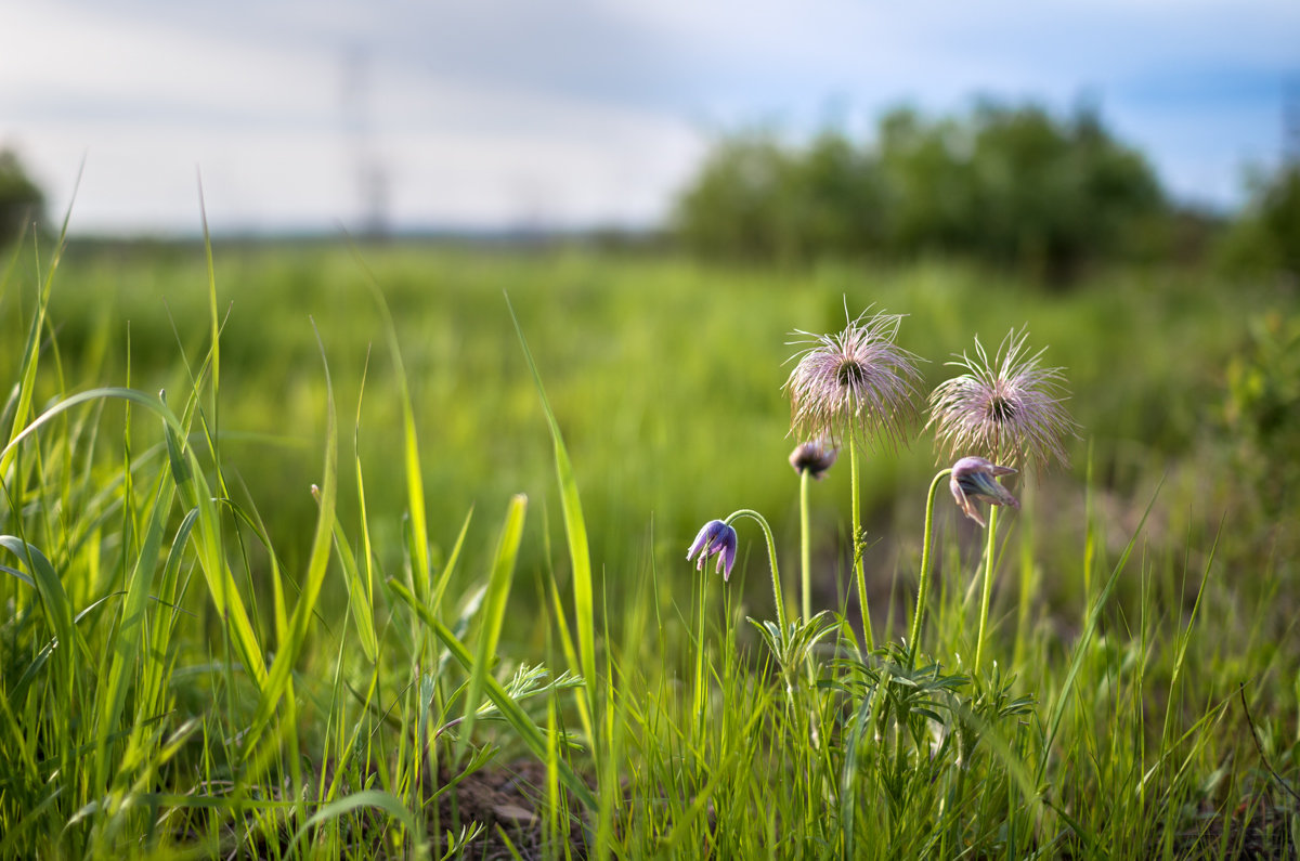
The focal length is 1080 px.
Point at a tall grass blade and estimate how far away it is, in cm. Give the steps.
Position in the image: (572, 533)
Opposite edges: (506, 299), (592, 736)
Span in pixels = √((592 - 506)² + (736 - 299)²) = 445 px
Physical span ≈ 14.5 cm
Distance from the camera = focal length · physical span / span in pixels = 1080 · 14.5 / 445 = 35.2 cm
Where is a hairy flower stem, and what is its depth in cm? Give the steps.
Position in the image: (857, 544)
Opposite edges: (849, 434), (867, 651)
Span in pixels = √((867 - 849)² + (651 - 434)²) = 218 px
Physical span ≈ 7.5 cm
Distance from the camera = focal length · physical span / span in pixels = 1080 · 7.5 / 218 = 37.2 cm
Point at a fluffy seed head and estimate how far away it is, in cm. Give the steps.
Position in the image: (1002, 406)
Opposite edges: (930, 396), (1068, 415)
Span in pixels = √((1068 - 930)² + (415 - 396)²) = 139 px
Physical span ≈ 4.9 cm
Distance from the camera = focal length · physical span / span in pixels = 1080 · 4.9 / 139 = 38.1 cm
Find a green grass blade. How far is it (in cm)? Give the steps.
Position in the image: (311, 581)
Opposite edges: (248, 752), (323, 347)
Span in pixels = √((323 - 248)² + (752 - 347)²) = 412 px
Physical span ≈ 13.3 cm
Distance from the camera = focal length · physical span / span in pixels = 1080 · 13.3 / 412 = 34.9 cm
